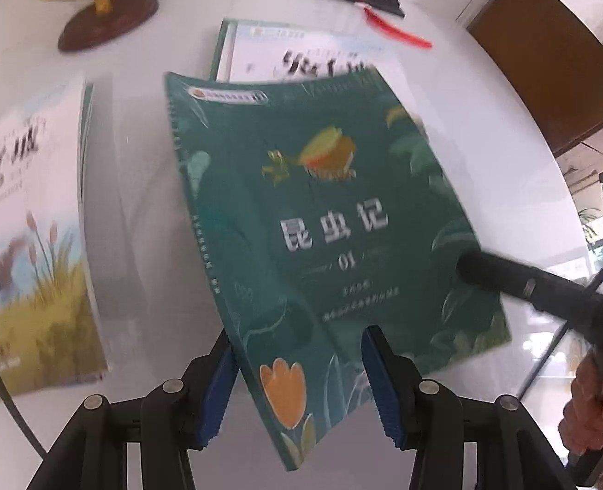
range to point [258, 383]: 95 mm.
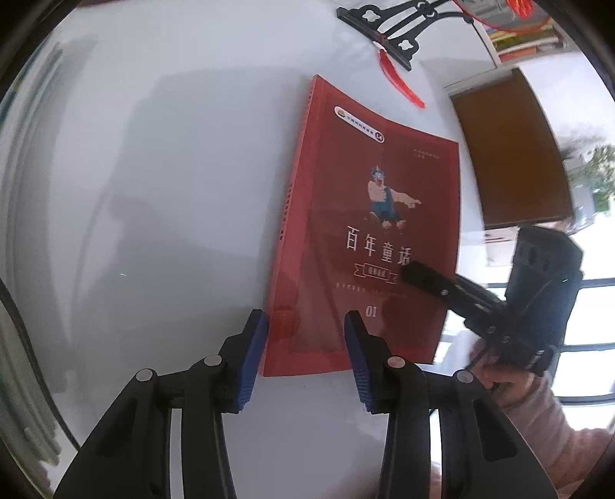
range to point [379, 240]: 174 mm.
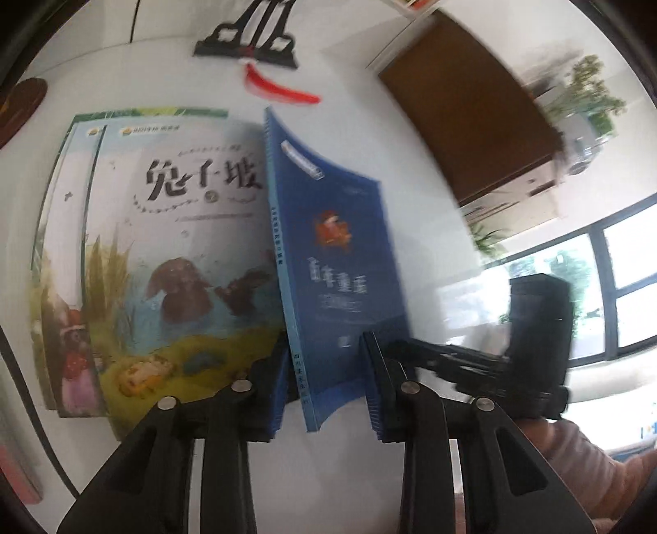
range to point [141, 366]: 102 mm.
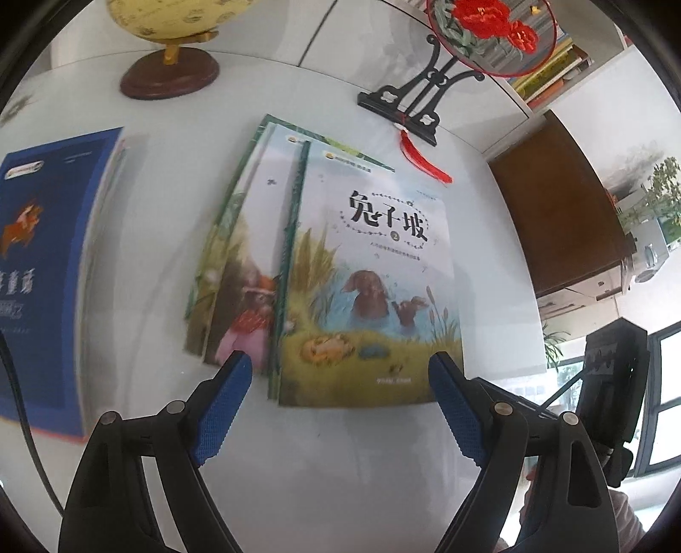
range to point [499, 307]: 331 mm.
